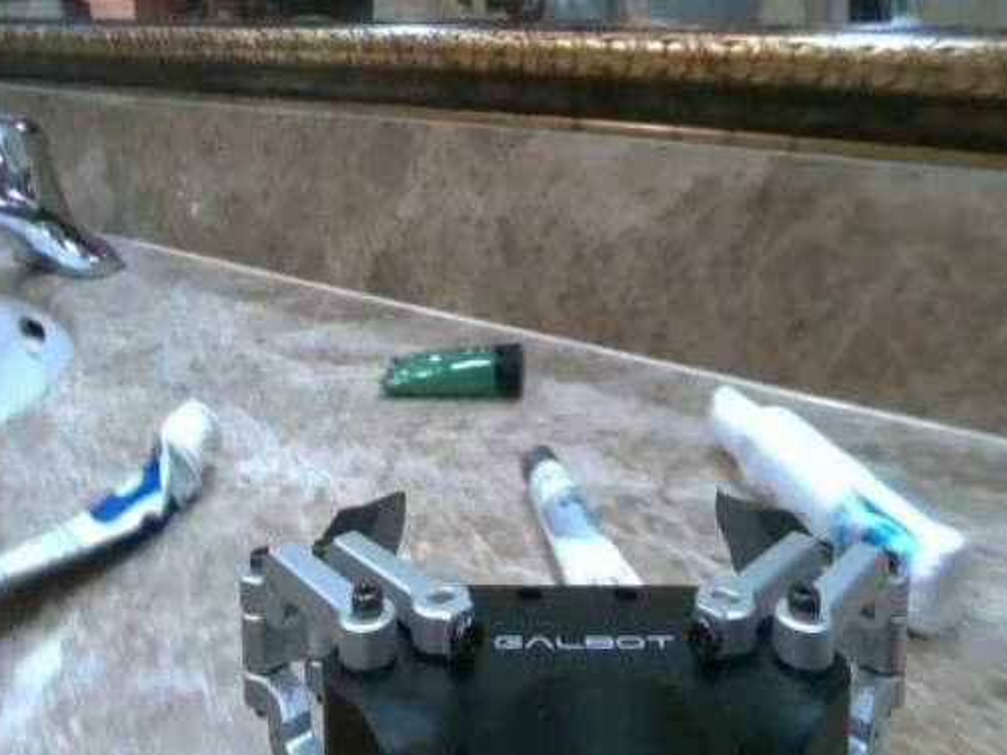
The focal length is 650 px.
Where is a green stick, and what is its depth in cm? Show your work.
Location: (453, 375)
Edges: (387, 371), (523, 371)
Apparent size = 523 − 387 = 136 px
Physical size ≈ 9.6 cm
Depth = focal length × physical size ÷ apparent size = 650 × 9.6 ÷ 136 = 45.9 cm
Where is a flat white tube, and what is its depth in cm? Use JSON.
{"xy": [557, 509], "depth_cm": 33.0}
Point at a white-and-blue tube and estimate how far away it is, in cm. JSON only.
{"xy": [79, 537], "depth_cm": 32.3}
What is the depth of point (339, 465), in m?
0.39
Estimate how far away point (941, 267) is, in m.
0.39
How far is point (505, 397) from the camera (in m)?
0.45
